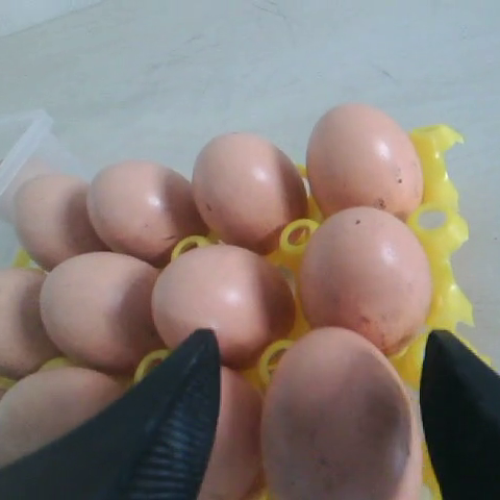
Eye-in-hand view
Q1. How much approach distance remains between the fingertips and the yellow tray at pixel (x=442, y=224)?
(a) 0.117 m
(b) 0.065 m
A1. b

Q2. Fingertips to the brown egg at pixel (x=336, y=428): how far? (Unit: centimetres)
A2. 1.4 cm

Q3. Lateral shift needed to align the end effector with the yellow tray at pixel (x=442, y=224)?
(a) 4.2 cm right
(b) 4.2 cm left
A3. a

